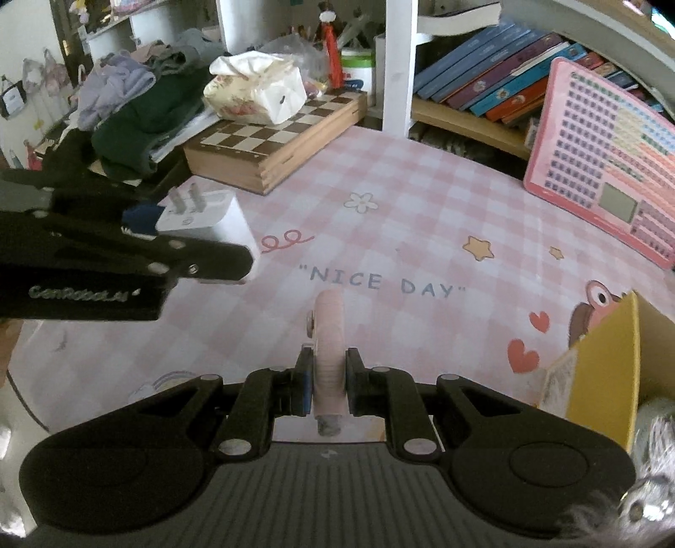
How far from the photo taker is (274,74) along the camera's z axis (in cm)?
34.6

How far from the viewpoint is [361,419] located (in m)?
0.21

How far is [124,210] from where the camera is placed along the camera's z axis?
0.14 m

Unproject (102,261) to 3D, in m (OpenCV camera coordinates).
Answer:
(-0.067, -0.006, 0.077)

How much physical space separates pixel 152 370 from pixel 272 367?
0.11 meters

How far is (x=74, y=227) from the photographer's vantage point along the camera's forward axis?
8.5cm

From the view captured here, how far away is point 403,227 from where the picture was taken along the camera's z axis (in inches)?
12.85

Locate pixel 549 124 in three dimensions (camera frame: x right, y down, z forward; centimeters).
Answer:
(30.6, -21.4, 31.1)

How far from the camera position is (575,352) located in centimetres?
17.6

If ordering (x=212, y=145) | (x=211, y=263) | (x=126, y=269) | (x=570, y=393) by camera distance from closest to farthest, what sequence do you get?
(x=126, y=269) < (x=211, y=263) < (x=570, y=393) < (x=212, y=145)

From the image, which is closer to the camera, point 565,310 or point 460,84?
point 565,310

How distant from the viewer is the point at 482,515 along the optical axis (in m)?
0.04

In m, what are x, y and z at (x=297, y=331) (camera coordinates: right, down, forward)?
(-0.024, 0.041, 0.256)

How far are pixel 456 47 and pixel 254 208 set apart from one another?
42.0 centimetres

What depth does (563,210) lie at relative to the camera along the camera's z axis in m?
0.35

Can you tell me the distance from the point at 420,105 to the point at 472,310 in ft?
1.23

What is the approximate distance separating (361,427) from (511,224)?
288mm

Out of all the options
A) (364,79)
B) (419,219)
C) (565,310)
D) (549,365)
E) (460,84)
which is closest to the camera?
(549,365)

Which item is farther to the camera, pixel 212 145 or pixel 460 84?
pixel 460 84

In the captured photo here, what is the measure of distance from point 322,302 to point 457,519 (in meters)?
0.12

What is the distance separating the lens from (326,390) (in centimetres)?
11.4

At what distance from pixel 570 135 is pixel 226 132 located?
0.48 m

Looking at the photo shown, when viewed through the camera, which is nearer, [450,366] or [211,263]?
[211,263]
